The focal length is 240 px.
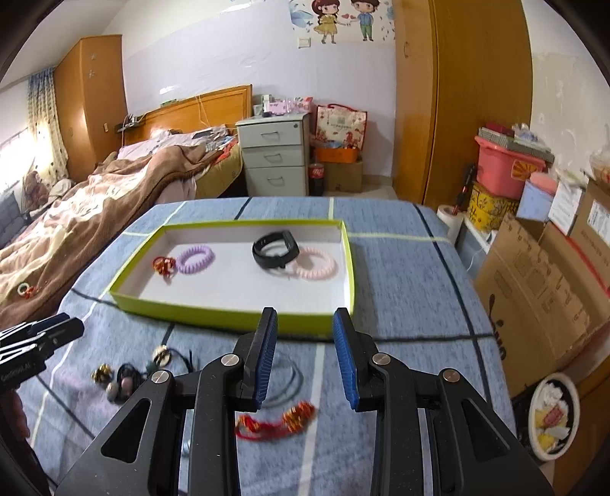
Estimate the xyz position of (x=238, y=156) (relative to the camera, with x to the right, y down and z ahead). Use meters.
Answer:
(-0.391, -0.598, 1.276)

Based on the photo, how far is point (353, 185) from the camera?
1.577 meters

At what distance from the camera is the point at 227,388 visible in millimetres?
64

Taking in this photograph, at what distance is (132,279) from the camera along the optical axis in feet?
0.813

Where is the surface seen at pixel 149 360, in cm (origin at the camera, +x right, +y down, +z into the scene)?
(-15.2, 10.2, 17.8)

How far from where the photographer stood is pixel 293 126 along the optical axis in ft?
3.777

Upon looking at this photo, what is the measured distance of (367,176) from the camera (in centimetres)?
170.4

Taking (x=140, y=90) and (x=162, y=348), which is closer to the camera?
(x=162, y=348)

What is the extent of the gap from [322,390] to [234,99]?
183.0cm

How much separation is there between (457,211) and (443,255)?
2.732 feet

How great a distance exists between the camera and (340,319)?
0.106 meters

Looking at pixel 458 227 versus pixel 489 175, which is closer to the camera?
pixel 489 175

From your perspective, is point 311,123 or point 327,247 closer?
point 327,247

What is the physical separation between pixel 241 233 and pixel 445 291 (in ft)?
0.884

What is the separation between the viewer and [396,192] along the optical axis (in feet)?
4.984

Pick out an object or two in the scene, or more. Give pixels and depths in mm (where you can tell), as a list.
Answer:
- black wristband [275,250]
- red cord bracelet [298,416]
- pink coil band [318,269]
- purple coil band [196,258]
- pink bin [503,160]
- green-rimmed white tray [228,314]: 191 mm

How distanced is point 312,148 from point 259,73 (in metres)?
0.758

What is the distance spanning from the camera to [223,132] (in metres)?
1.411
